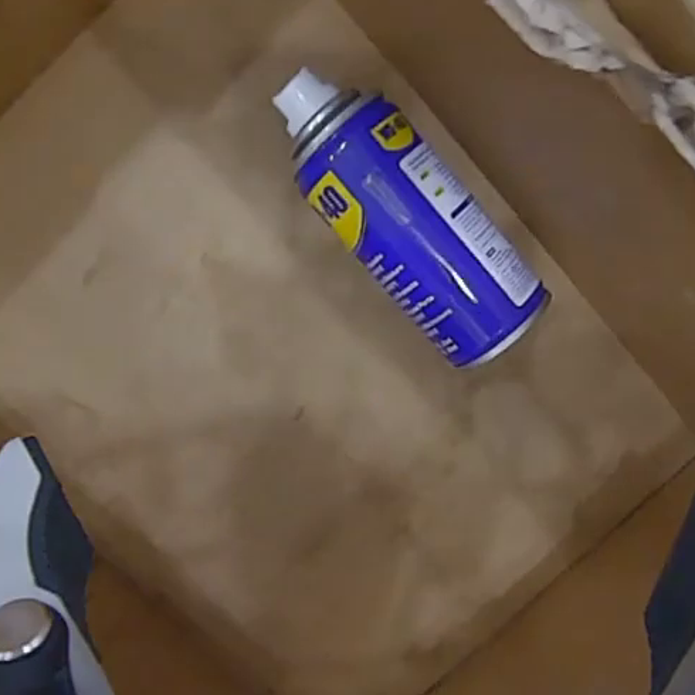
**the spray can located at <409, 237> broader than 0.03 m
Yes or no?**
yes

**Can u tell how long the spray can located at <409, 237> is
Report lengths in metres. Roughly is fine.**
0.12

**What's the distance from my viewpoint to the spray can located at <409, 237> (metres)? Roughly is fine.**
0.23

